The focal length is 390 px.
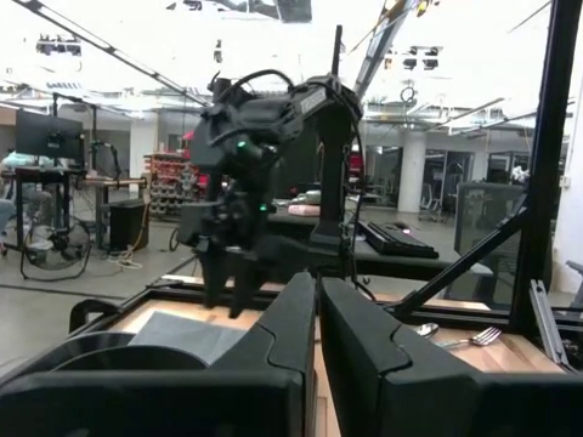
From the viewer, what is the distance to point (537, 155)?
0.74 meters

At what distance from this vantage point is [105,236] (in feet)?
13.52

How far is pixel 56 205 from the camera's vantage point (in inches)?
143.69

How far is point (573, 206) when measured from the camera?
11.075ft

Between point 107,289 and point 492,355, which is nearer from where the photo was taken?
point 492,355

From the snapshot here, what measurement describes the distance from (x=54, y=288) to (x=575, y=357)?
3367 mm

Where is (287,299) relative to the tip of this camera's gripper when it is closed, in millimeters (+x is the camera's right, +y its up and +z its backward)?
(-8, 2, 24)

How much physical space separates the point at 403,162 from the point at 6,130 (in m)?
5.08

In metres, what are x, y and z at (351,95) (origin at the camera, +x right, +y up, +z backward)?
(0.103, 0.212, -0.681)

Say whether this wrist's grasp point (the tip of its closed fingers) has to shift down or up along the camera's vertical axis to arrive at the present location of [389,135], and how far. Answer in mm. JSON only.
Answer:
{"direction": "up", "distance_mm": 1035}

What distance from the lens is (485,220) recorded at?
234.3 centimetres

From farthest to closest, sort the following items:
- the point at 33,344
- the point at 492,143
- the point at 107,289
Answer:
the point at 492,143
the point at 107,289
the point at 33,344

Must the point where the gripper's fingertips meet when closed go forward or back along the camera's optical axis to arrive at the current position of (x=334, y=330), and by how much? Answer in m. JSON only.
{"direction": "back", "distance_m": 0.024}

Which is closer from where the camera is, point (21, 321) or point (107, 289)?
point (21, 321)

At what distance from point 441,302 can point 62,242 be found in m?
3.73

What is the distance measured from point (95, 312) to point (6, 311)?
8.171 feet

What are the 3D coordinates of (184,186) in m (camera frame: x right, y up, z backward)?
(-1.431, 0.429, -5.195)

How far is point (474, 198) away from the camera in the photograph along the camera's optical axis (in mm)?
2443

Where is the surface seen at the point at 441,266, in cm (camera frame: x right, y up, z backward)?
(41.1, -13.2, -108.7)

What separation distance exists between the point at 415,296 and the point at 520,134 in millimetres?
4654

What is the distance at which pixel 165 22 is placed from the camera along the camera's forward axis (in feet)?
15.18

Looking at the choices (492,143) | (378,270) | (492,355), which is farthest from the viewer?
(492,143)

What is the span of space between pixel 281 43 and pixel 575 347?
463.7 cm

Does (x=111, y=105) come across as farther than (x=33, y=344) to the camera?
Yes

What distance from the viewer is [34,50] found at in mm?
4854

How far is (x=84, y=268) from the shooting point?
3549mm

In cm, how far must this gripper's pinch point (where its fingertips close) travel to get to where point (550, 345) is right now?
76.3
